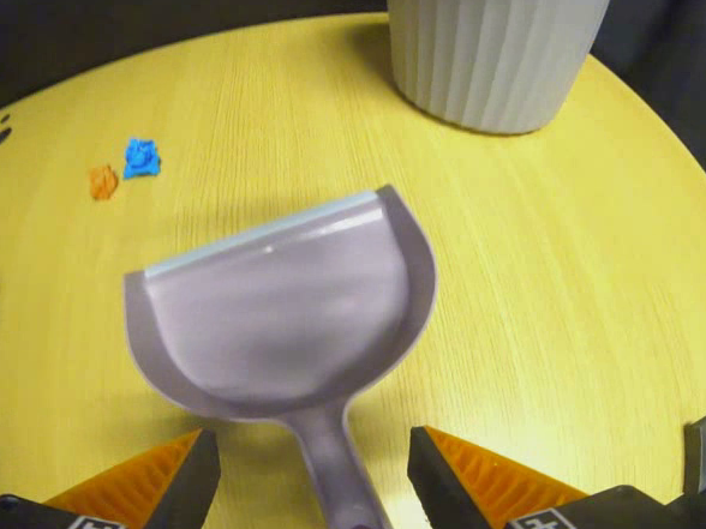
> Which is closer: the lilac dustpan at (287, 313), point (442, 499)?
point (442, 499)
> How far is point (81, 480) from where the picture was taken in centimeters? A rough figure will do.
18cm
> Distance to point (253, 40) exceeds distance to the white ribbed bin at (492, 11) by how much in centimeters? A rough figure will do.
23cm
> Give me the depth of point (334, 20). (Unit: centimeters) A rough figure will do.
47cm
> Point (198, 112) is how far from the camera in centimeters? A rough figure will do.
36cm
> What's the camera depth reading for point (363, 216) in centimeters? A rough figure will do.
27cm
